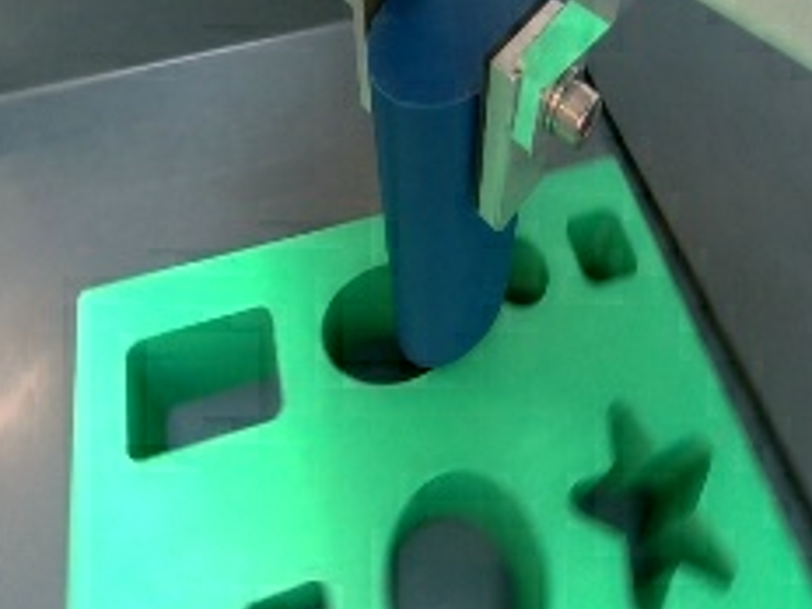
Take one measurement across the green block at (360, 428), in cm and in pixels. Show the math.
Physical size ~ 23.6 cm
Edge pixels: (75, 428), (740, 428)
Size in the image = 740 - 75 = 665 px
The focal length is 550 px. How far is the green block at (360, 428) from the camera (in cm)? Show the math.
Distance from the camera = focal length * physical size / size in the image = 550 * 23.6 / 665 = 19.5 cm
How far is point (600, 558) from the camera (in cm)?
17.9
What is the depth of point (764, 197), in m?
0.26
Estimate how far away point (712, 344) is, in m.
0.27
